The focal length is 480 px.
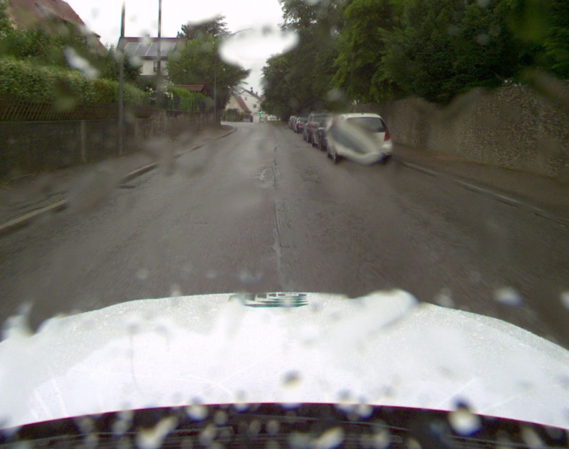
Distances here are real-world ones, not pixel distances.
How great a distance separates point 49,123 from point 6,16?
6.85 m

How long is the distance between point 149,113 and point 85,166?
371 inches

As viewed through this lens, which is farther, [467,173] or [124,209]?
[467,173]

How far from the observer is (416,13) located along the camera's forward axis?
1568 centimetres

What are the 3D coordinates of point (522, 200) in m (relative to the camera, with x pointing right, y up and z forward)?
(3.80, 0.42, 8.03)

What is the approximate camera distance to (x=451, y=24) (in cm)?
1452

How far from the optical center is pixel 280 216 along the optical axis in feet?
24.2

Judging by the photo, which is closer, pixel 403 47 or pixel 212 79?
pixel 403 47

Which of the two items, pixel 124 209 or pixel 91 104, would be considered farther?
pixel 91 104

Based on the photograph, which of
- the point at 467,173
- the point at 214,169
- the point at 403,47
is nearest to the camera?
the point at 467,173

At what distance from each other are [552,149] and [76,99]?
12795 mm

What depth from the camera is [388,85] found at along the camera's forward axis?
29.1 metres

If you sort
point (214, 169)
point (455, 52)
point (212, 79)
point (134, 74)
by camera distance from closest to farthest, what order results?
point (214, 169) → point (455, 52) → point (134, 74) → point (212, 79)

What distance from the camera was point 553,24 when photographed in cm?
820

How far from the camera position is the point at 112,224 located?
692 cm

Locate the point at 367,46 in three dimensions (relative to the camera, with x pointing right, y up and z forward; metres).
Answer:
(4.26, 9.04, 23.81)

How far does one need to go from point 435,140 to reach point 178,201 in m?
12.9

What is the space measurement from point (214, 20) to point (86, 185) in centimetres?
6896

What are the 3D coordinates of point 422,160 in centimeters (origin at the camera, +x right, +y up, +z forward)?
(423, 199, 1504)

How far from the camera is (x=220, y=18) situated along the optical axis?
238ft

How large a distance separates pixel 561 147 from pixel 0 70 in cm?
1242

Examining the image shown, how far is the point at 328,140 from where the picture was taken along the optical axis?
17.6 meters

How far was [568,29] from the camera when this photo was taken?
7.50m
